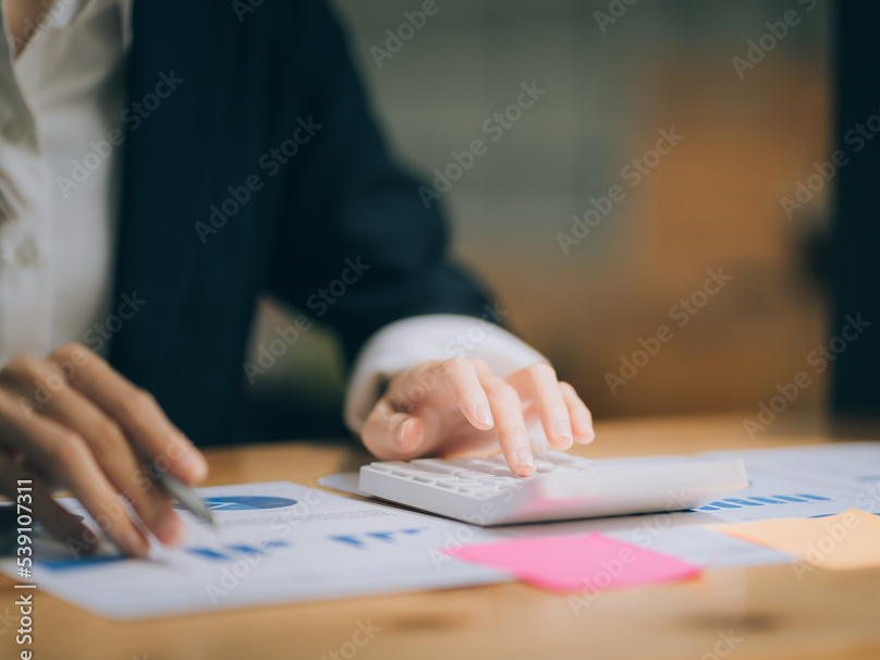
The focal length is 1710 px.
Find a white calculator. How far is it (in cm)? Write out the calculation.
Location: (552, 487)
Endpoints: (359, 490), (745, 484)
Size in the image = √((745 − 359)² + (490 − 484)²) = 386 px
Physical size ≈ 14.9 cm
Distance = focal length × physical size / size in the image = 1710 × 14.9 / 386 = 66.0 cm
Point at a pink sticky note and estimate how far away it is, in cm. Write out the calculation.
Location: (578, 563)
Endpoints: (445, 550), (698, 570)
Size in the image = √((698 − 445)² + (570 − 550)²) = 254 px
Physical size ≈ 8.6 cm
Distance = focal length × physical size / size in the image = 1710 × 8.6 / 254 = 57.9 cm
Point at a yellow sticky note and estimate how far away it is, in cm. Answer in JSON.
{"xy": [847, 539], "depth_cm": 61.7}
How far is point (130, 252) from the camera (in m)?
0.942
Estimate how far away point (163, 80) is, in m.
0.956
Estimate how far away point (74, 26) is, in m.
0.942
